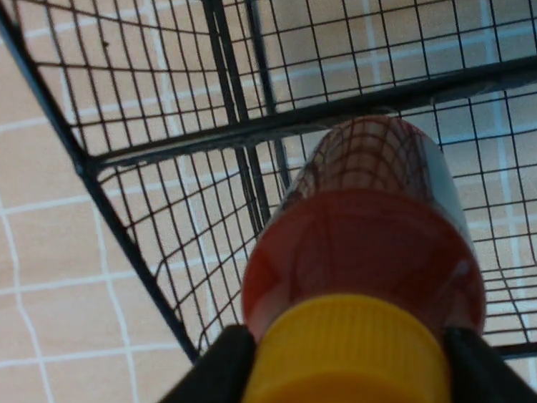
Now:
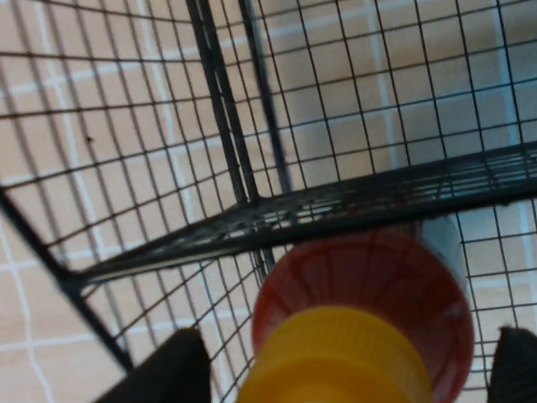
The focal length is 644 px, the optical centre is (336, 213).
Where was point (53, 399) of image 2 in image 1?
[39, 344]
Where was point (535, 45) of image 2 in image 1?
out of view
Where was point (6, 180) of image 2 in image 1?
out of view
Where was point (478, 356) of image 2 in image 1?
hidden
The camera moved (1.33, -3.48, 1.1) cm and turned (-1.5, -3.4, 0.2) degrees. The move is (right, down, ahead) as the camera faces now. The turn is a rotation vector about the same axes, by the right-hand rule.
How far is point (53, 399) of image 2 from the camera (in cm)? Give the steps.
Same point in image 1: (39, 344)
Lens distortion: small
With the camera's turn undone = (39, 344) rotated by (1.5, 3.4, -0.2) degrees = (86, 324)
Parallax in y = 324 − 399 = -75 px
Pixels from centre = 324 − 213 = 111 px
Depth = (focal length × move down − pixels from centre × move ahead) / parallax = (644 × (-3.48) − 111 × 1.1) / (-75) = (-2241.12 − 122.1) / (-75) = -2363.22 / (-75) = 31.5 cm
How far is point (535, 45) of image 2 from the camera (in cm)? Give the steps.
Same point in image 1: out of view, so can't triangulate
Depth ≈ 24.8 cm
